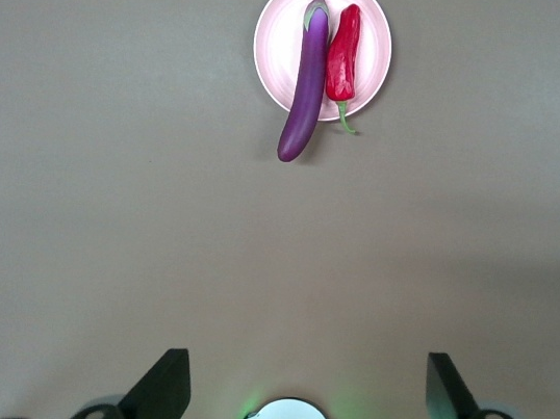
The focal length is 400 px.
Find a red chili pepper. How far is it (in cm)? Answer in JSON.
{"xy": [341, 58], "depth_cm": 55.7}
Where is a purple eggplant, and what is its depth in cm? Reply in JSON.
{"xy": [304, 112], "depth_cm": 55.3}
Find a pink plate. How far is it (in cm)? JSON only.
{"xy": [279, 32], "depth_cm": 58.6}
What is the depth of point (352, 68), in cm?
56.4
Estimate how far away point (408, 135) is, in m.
0.623
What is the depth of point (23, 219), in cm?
68.9
